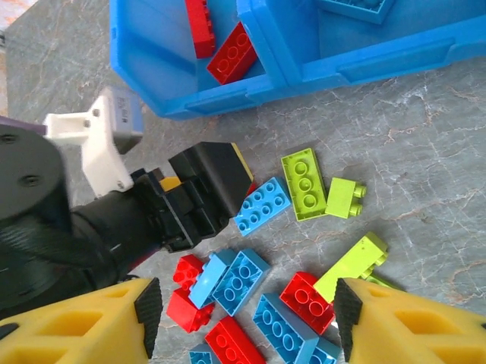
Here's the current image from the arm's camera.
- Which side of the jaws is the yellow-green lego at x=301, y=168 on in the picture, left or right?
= right
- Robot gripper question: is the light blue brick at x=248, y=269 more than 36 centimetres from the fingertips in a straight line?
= no
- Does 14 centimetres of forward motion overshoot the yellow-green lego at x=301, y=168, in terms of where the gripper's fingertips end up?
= no
